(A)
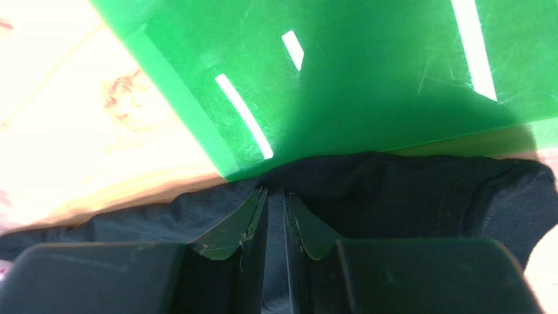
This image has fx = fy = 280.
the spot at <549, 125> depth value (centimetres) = 9.1
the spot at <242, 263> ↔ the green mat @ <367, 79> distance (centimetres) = 7.6
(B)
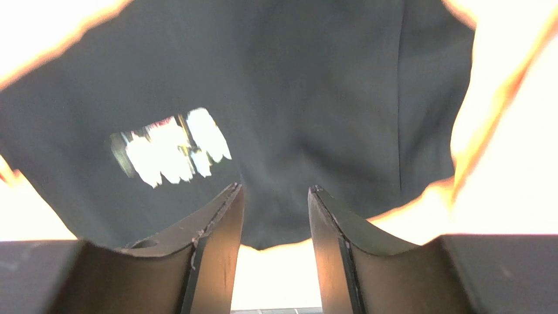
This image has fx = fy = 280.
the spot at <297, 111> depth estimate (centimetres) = 30.2
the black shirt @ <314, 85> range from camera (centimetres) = 28.4
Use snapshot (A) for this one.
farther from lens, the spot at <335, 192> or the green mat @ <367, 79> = spot at <335, 192>
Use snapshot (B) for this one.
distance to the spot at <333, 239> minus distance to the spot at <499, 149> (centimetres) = -16.4
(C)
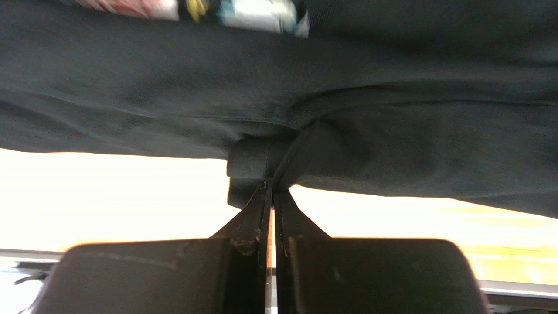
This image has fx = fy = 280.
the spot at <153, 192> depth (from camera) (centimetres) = 22.4
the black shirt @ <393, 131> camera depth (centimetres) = 13.6
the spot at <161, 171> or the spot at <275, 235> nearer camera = spot at <275, 235>
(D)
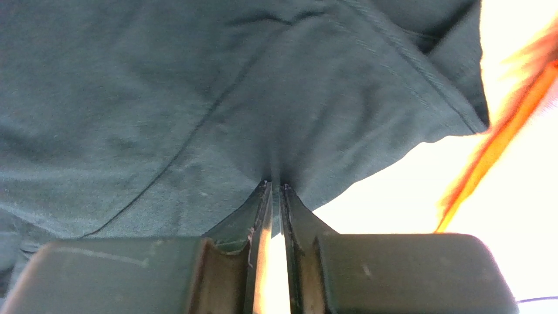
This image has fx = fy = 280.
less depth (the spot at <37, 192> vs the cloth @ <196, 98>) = cloth @ <196, 98>
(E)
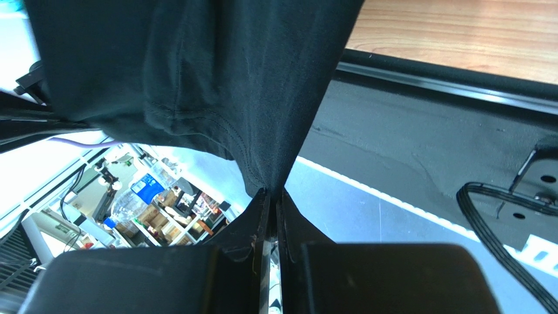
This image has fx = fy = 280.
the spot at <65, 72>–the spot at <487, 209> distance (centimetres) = 30.1
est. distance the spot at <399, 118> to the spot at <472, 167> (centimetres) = 5.6
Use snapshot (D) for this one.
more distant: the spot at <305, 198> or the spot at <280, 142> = spot at <305, 198>
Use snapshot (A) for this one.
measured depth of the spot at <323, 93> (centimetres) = 11.0
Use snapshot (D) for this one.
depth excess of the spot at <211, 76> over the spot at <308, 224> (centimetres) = 3.9
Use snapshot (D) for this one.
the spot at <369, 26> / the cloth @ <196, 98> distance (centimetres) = 8.2
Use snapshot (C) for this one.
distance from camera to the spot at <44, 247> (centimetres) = 37.4
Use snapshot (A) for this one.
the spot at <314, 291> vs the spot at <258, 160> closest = spot at <314, 291>
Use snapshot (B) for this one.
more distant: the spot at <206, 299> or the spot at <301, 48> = spot at <301, 48>
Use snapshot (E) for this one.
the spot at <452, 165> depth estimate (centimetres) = 19.2
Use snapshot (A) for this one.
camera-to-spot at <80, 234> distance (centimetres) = 27.7
